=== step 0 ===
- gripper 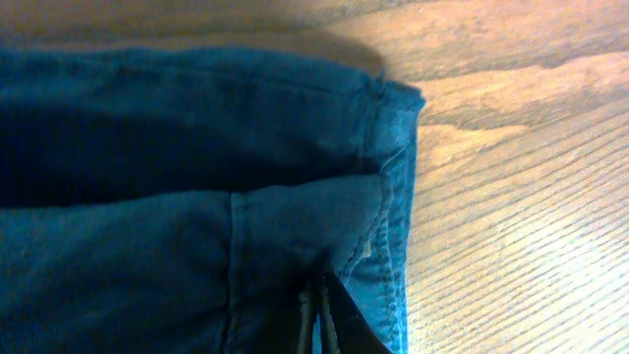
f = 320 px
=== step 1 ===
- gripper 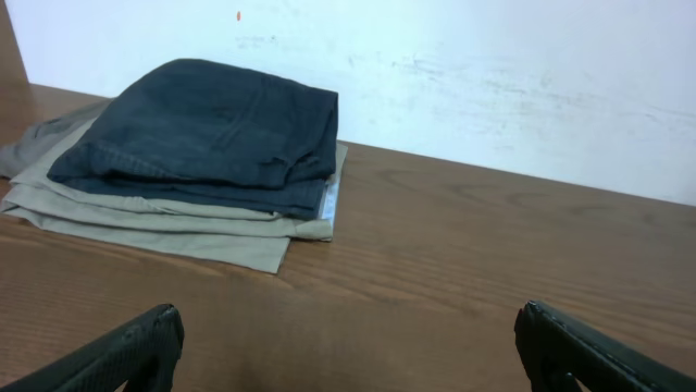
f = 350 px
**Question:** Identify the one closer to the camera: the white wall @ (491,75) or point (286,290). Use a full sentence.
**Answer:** Weighing the white wall @ (491,75) against point (286,290) for camera distance, the nearer is point (286,290).

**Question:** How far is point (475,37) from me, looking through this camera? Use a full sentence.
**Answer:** From where the picture was taken, point (475,37) is about 0.511 metres away.

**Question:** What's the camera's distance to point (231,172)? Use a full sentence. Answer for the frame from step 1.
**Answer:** In camera coordinates, point (231,172) has a depth of 0.349 metres.

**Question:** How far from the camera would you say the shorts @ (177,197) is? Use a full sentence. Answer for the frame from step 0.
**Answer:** The shorts @ (177,197) appear at a camera distance of 0.086 metres.

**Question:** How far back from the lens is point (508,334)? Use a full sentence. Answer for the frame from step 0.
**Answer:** The distance between the camera and point (508,334) comes out to 0.130 metres.

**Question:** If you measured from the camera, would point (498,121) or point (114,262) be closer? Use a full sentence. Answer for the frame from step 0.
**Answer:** Checking point (498,121) against point (114,262), the one with less depth is point (114,262).

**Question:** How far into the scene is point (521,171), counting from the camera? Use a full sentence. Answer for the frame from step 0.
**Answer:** Measured from the camera, point (521,171) is 0.122 metres away.

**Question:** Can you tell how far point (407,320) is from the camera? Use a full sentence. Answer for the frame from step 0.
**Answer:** The depth of point (407,320) is 0.113 metres.

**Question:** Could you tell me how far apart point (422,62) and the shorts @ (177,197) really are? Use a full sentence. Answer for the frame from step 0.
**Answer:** The shorts @ (177,197) lie at a distance from point (422,62) of about 0.086 metres.

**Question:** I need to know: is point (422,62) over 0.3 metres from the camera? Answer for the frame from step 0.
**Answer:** no

